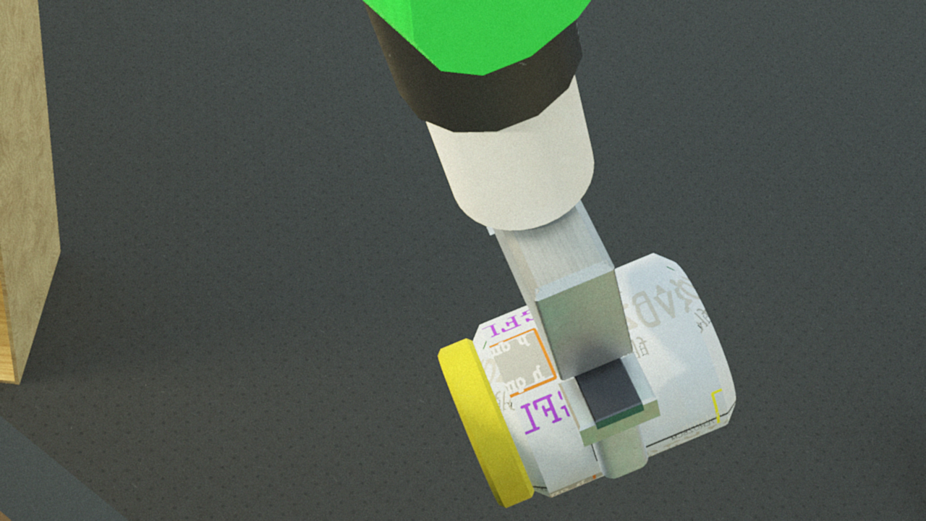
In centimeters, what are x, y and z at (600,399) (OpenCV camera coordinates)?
(4.5, 4.6, 44.8)

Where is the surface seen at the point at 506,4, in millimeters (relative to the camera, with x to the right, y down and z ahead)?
(10, -60, 322)

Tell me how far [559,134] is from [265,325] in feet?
5.019

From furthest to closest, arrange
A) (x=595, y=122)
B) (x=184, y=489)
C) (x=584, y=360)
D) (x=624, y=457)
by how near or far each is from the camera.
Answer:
(x=595, y=122)
(x=184, y=489)
(x=624, y=457)
(x=584, y=360)

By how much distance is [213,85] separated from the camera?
2.230 metres

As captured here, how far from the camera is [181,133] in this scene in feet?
7.015

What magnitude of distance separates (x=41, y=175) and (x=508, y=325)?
1.352 metres

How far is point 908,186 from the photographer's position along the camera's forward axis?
2.309 m

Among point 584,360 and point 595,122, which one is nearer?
point 584,360

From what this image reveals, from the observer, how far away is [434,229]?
206.9cm

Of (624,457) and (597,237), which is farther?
(624,457)

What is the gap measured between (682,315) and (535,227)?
0.366ft

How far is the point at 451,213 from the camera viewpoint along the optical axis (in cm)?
209.9

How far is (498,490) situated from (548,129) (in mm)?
182

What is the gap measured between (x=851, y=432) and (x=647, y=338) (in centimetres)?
148.8

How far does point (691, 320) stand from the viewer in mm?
511

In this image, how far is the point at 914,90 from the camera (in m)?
2.508

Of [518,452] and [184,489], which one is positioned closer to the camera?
[518,452]

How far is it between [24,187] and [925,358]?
1293 mm

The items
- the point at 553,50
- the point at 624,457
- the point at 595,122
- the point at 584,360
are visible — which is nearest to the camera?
the point at 553,50

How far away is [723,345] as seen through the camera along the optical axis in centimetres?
198.8

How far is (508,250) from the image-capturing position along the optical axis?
0.442m

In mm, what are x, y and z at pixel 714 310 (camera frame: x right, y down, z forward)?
(374, 74, 2036)
